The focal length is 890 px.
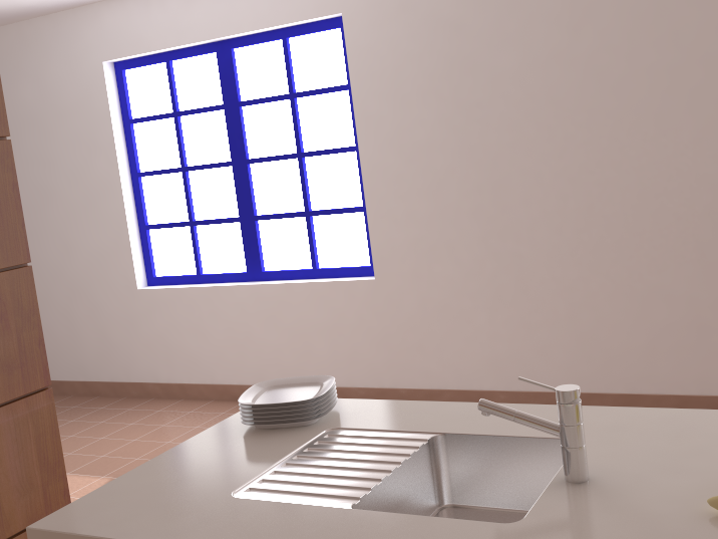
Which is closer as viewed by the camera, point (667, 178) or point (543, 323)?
point (667, 178)

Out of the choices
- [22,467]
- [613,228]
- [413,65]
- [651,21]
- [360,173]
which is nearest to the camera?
[22,467]

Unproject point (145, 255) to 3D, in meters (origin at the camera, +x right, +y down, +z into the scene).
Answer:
(-1.36, -0.09, 5.73)

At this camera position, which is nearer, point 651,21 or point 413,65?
point 651,21

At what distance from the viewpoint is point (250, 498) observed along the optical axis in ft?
5.75

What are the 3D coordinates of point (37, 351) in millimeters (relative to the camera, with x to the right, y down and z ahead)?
(-1018, 260, 2860)

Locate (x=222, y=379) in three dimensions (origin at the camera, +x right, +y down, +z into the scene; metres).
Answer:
(-0.84, 0.67, 5.49)

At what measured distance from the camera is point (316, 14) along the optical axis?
4724 mm

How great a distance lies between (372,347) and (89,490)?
1621mm

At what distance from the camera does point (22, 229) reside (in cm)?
282

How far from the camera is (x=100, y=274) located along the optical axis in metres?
5.82

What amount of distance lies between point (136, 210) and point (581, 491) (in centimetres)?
458

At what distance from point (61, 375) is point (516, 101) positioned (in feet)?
12.2

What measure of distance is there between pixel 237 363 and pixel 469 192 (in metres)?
1.86

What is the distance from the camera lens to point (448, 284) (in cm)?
464

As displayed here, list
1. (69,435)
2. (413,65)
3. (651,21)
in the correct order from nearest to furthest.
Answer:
(651,21) < (413,65) < (69,435)

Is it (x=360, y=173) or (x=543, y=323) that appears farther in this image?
(x=360, y=173)

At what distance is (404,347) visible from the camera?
15.9 feet

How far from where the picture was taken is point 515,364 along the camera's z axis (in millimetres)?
4545

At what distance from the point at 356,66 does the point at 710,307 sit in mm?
2139

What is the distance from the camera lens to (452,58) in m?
4.41

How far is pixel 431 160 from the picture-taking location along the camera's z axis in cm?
456

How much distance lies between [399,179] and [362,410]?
2.60m
